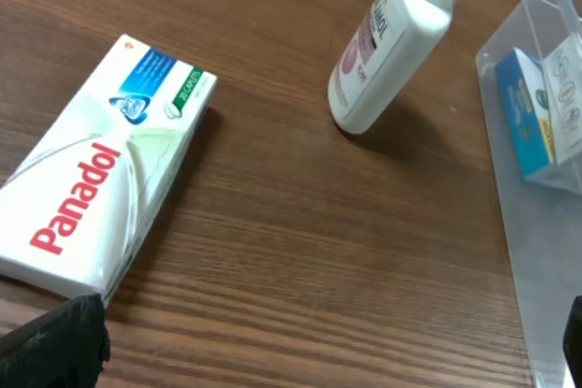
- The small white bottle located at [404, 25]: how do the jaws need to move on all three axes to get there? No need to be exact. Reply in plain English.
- Looks like 1 inch to the right, 1 inch up and 7 inches forward.
